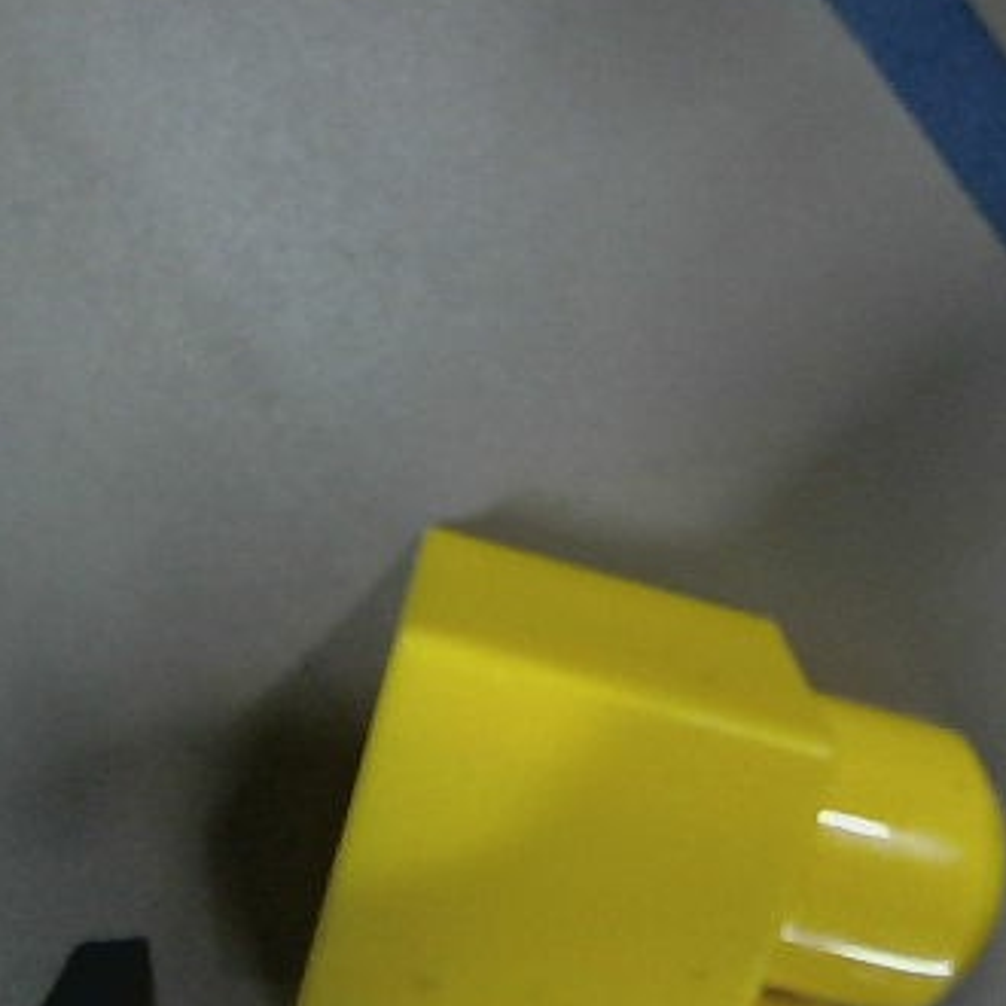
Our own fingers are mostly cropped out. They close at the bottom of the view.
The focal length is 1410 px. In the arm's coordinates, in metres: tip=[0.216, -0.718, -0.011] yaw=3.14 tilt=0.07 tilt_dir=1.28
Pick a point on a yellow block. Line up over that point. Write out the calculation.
Yellow block: pixel (595, 903)
Spot straight below the gripper: (593, 960)
Offset right in the picture ≈ -0.001 m
Offset up in the picture ≈ 0.028 m
Picture right, in the arm's axes = (cos(yaw), sin(yaw)) = (cos(3.14), sin(3.14)) = (-1.000, 0.002)
Picture up, in the arm's axes = (-sin(yaw), cos(yaw)) = (-0.002, -1.000)
Move = offset right × picture right + offset up × picture up = -0.001 × (-1.000, 0.002) + 0.028 × (-0.002, -1.000) = (0.001, -0.028) m
Target = tip + move = (0.216, -0.718) + (0.001, -0.028) = (0.217, -0.746) m
Length of the move = √(0.001² + (-0.028)²) = 0.028 m
Already lined up (within 0.02 m)? 0.028 ≥ 0.02, so no
